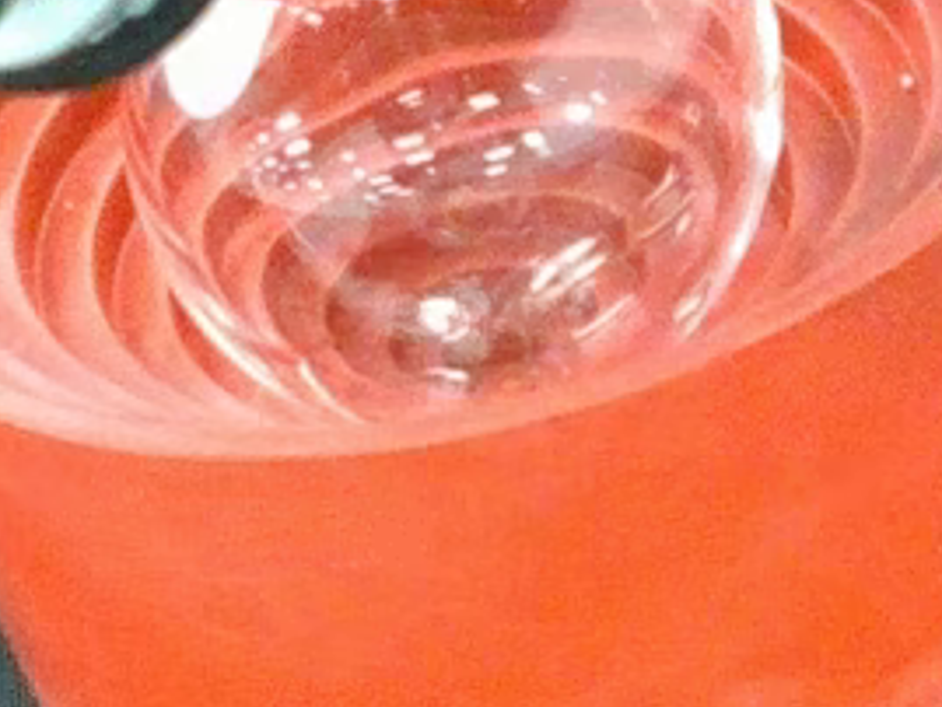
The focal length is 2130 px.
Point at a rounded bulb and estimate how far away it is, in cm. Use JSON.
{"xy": [456, 152], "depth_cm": 15.6}
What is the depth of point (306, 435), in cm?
13.0
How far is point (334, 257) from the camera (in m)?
0.160
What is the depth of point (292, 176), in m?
0.159
